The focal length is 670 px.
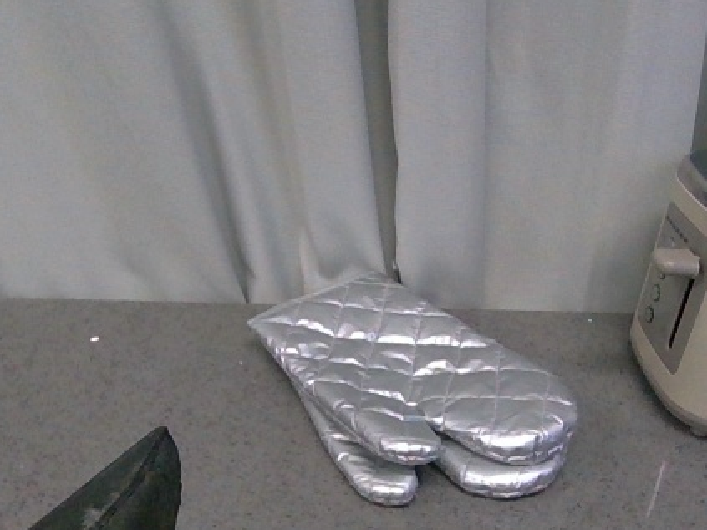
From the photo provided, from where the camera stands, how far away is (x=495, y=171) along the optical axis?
0.608 m

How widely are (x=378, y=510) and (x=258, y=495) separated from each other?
85 millimetres

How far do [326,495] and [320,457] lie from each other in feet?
0.129

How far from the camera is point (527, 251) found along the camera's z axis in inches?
25.49

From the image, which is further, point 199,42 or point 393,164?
point 393,164

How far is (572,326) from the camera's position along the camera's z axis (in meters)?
0.647

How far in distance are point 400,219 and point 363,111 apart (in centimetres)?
10.2

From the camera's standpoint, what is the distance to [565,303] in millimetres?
669

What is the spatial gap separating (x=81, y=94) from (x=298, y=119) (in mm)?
187

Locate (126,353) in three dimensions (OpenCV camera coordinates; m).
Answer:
(-0.204, 0.080, 0.606)

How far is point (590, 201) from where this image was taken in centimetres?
61.3

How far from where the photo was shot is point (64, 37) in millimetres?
568

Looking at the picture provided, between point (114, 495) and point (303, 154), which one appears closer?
point (114, 495)

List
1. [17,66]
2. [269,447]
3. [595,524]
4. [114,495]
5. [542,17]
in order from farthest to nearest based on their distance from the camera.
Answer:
[17,66]
[542,17]
[269,447]
[595,524]
[114,495]

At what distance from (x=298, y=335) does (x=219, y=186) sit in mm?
171

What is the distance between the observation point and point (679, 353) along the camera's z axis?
0.490 metres

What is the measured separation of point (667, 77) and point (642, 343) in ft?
0.722

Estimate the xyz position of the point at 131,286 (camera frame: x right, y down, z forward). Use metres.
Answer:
(-0.224, 0.023, 0.686)

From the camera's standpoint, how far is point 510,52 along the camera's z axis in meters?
0.558

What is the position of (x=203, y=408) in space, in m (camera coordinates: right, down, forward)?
(-0.122, 0.117, 0.540)

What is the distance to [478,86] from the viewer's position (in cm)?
55.4

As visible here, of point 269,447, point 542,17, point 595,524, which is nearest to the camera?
point 595,524
